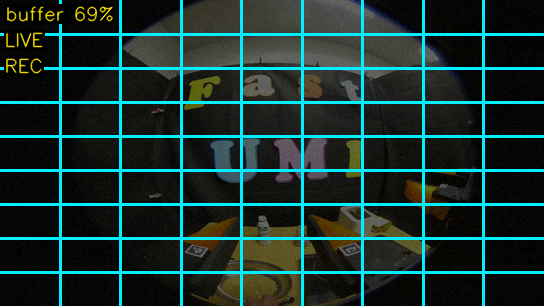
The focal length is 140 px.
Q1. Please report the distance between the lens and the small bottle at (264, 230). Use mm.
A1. 541 mm

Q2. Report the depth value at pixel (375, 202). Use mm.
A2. 824 mm

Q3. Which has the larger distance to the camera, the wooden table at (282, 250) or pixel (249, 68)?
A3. Pixel (249, 68)

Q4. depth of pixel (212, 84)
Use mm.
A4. 833 mm

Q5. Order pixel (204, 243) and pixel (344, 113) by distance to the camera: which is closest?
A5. Pixel (204, 243)

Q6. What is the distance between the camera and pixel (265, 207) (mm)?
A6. 822 mm

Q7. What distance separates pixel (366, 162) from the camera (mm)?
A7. 836 mm

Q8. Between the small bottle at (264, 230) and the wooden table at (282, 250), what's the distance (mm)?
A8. 155 mm

